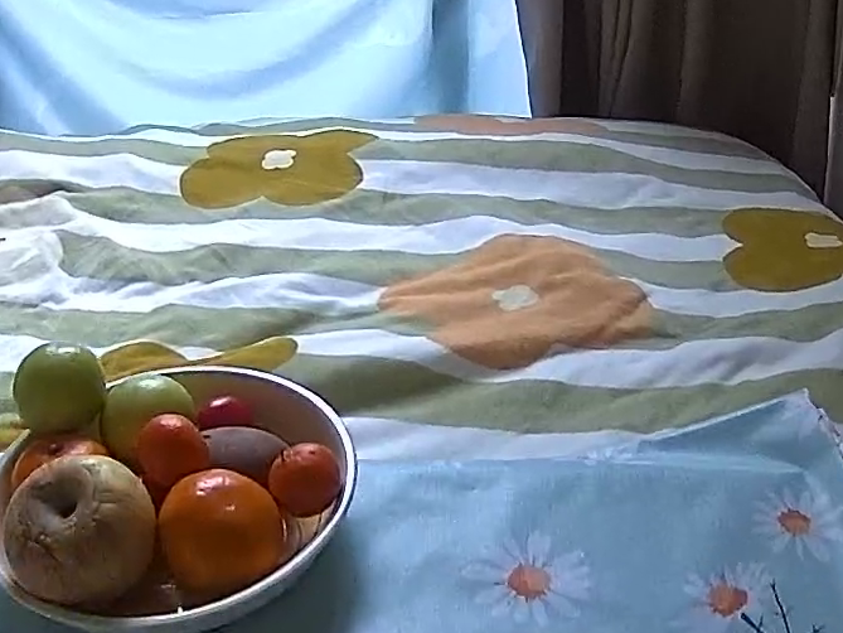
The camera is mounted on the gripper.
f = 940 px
How much is the width of the tangerine near x=221, y=531? Report lengths in centimetres. Roughly is fine. Spell it out. six centimetres
Is the tangerine near x=221, y=531 nearer the camera than the bowl near x=290, y=411, or is it the reverse? the tangerine
How far is the tangerine near x=221, y=531 located from the bowl near x=290, y=411? Report lengths in centimetres. Roughly is fine. Spell it out. twelve centimetres
